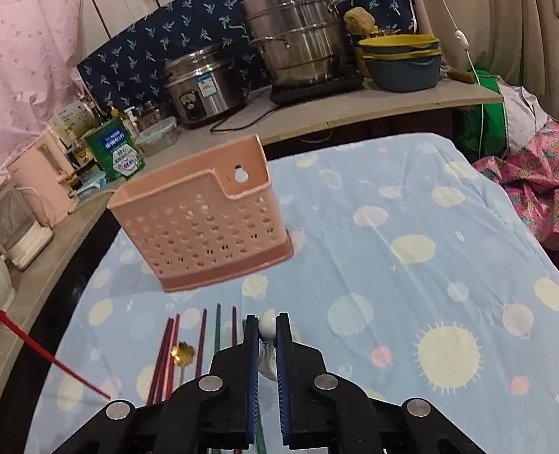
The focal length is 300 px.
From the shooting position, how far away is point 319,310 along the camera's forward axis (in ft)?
0.969

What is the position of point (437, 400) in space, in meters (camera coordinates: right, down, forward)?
(0.131, 0.137, 0.188)

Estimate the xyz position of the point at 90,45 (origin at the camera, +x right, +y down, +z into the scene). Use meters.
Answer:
(-0.889, -0.909, 1.035)

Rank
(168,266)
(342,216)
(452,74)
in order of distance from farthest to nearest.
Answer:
(452,74) → (342,216) → (168,266)

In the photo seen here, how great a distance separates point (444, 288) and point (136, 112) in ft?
4.431

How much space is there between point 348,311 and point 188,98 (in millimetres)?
877

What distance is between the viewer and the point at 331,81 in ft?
2.601

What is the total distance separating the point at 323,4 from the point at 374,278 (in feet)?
2.544

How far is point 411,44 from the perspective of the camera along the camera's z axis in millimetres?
590

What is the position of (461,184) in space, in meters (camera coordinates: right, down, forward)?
(0.272, -0.068, 0.386)

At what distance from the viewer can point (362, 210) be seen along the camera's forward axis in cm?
40.4

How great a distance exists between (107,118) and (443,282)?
137.6 cm

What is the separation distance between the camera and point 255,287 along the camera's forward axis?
34.5 cm

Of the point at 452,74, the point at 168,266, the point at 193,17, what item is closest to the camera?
the point at 168,266

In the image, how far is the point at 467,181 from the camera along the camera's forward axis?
1.264 ft

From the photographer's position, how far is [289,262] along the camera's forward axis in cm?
36.3

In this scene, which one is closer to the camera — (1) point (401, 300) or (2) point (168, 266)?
(1) point (401, 300)

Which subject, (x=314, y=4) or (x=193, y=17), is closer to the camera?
(x=314, y=4)

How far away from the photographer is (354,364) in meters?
0.238

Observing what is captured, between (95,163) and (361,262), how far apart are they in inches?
38.86

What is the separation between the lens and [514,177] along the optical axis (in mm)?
648

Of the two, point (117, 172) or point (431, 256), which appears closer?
point (431, 256)

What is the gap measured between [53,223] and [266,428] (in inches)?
31.56
